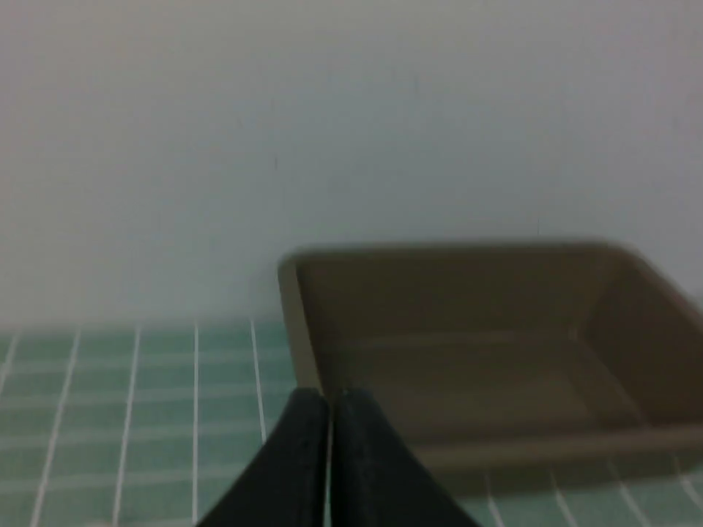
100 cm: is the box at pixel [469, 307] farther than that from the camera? No
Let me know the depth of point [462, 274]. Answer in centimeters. Around 60.0 cm
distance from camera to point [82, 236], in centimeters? Around 55.4 cm
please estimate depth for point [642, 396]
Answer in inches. Around 22.7 in
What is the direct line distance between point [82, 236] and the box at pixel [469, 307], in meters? Around 0.351 m
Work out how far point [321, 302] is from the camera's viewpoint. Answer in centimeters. Around 58.4 cm
